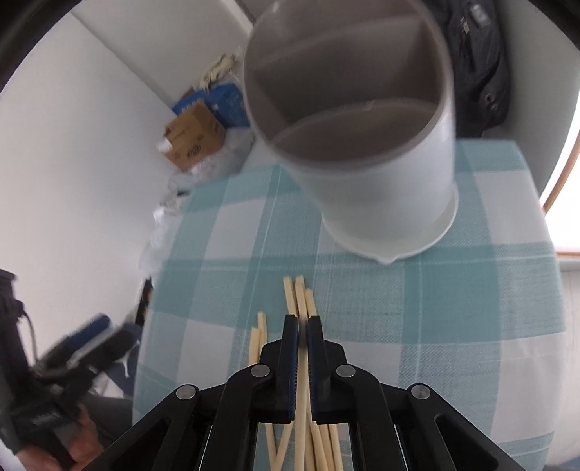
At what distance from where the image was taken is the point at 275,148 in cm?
11.6

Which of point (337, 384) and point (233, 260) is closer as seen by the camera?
point (337, 384)

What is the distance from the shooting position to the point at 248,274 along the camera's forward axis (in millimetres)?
232

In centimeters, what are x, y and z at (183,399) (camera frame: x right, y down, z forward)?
(-3.5, 5.1, 5.8)

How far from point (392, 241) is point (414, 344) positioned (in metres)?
0.073

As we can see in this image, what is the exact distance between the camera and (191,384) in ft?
0.651

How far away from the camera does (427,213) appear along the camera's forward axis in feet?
0.432

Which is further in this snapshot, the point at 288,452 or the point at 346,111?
the point at 288,452

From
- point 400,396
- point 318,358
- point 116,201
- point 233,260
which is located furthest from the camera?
point 116,201

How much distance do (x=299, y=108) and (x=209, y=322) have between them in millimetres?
210

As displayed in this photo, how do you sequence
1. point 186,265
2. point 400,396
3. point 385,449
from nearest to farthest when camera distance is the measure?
point 385,449 < point 400,396 < point 186,265

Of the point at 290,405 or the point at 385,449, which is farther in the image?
the point at 290,405

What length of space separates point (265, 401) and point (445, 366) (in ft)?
0.415

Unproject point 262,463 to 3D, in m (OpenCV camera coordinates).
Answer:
(-0.026, 0.184, 0.129)

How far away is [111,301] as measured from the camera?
810mm

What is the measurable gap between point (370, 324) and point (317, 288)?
0.053 meters

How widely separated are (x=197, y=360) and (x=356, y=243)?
0.192m

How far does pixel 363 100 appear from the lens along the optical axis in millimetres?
127

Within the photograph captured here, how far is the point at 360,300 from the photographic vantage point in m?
0.170

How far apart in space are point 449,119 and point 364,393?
114 mm

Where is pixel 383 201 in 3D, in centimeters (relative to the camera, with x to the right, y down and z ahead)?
(4.7, -1.8, 11.5)

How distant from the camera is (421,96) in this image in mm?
106

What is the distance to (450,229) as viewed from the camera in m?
0.160
